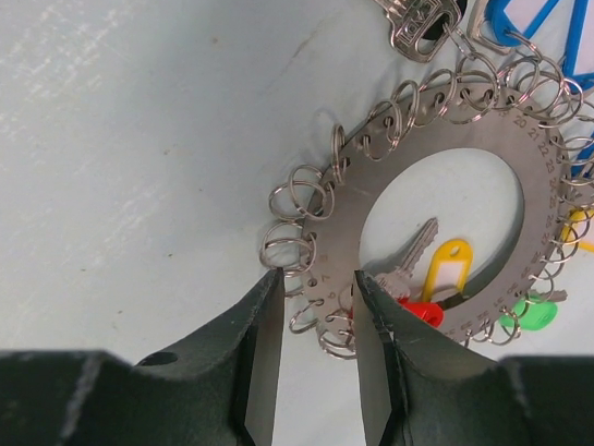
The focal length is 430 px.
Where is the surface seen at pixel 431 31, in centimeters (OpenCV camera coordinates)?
(4.9, -7.0, 15.3)

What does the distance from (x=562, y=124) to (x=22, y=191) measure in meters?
0.22

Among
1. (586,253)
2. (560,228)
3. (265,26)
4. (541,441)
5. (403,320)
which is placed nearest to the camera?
(541,441)

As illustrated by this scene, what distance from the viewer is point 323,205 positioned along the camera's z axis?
0.17m

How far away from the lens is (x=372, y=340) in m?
0.09

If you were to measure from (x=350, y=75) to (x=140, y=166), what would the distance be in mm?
82

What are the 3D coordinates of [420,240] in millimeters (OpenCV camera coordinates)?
(58, 8, 198)

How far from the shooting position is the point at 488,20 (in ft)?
0.52

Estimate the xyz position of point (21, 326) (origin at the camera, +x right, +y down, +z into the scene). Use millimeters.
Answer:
(-107, 40, 170)

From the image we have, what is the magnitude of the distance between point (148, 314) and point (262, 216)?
64mm

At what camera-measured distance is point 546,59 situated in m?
0.17

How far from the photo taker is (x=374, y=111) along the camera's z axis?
0.16 metres

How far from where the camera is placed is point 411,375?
0.187ft

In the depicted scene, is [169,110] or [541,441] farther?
[169,110]

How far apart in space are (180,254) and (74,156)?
0.05m

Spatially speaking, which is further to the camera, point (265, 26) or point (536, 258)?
point (536, 258)

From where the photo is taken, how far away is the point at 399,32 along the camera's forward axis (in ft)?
0.49

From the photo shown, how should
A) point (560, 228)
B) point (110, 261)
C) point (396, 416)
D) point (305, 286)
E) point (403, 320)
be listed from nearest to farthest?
point (396, 416) → point (403, 320) → point (110, 261) → point (305, 286) → point (560, 228)

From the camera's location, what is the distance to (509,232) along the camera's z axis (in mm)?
214

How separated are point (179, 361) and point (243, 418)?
0.01 meters

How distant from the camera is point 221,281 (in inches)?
7.22

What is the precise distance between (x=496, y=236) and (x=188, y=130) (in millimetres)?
158

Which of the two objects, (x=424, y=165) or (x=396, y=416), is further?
(x=424, y=165)
